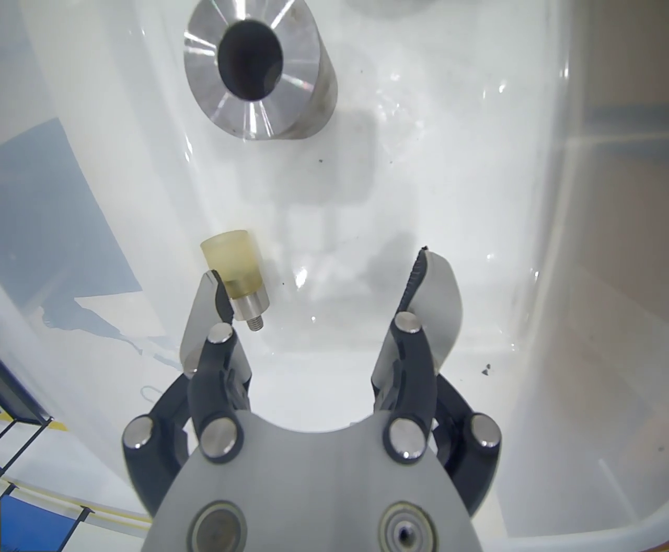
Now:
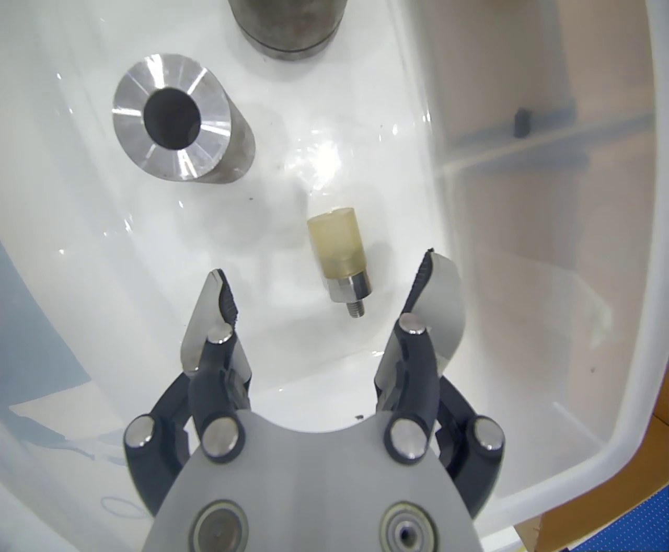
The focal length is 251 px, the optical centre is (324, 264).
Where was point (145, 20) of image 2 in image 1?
out of view
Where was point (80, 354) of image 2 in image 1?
[137, 270]
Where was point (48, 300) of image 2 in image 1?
[111, 215]
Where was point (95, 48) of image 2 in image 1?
out of view
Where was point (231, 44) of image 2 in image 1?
out of view
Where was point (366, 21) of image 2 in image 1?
out of view
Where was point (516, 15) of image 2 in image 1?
out of view
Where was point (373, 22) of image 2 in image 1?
out of view
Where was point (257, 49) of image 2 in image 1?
out of view
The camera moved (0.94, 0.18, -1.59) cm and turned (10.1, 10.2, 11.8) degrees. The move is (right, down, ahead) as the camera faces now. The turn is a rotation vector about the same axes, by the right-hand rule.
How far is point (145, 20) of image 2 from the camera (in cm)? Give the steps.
In image 1: out of view, so can't triangulate
Depth ~ 10.5 cm
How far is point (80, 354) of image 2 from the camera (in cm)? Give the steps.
In image 1: (137, 270)
Lens distortion: too large to triangulate
Depth ~ 15.0 cm
